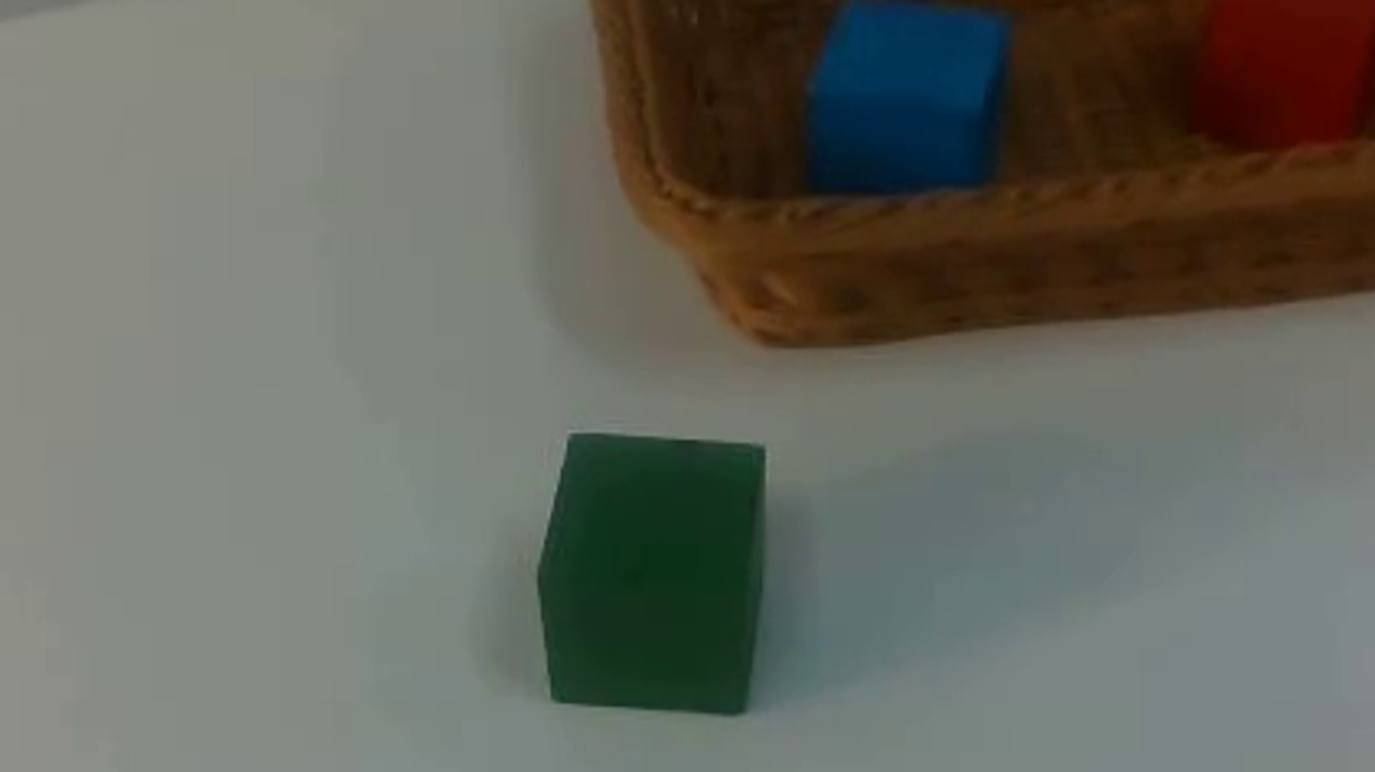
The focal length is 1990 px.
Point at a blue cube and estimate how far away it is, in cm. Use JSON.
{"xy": [907, 89], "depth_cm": 56.2}
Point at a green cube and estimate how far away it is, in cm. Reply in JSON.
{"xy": [653, 555], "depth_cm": 47.0}
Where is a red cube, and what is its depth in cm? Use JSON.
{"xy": [1304, 24], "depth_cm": 58.0}
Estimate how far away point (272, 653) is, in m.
0.519
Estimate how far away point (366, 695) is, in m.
0.509
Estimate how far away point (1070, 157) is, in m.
0.625
